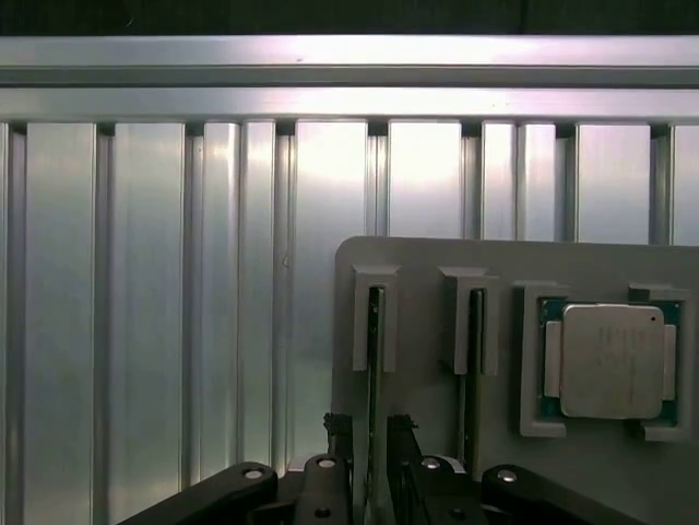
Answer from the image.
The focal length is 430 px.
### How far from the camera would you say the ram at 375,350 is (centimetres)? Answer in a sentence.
The ram at 375,350 has a depth from the camera of 15.5 cm.

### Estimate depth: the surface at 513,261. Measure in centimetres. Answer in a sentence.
Seen from the camera, the surface at 513,261 lies at a depth of 17.6 cm.

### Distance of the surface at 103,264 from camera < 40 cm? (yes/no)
Yes.

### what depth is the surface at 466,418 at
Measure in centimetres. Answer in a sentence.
Measured from the camera, the surface at 466,418 is 16.6 cm away.

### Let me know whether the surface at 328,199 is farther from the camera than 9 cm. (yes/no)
Yes.

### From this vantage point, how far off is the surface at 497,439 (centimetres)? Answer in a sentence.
In camera coordinates, the surface at 497,439 has a depth of 17.2 cm.

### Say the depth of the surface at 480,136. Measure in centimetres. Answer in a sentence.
The surface at 480,136 appears at a camera distance of 18.6 cm.

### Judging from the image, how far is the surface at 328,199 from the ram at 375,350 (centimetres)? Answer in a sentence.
The segment joining the surface at 328,199 and the ram at 375,350 has a length of 6.8 cm.

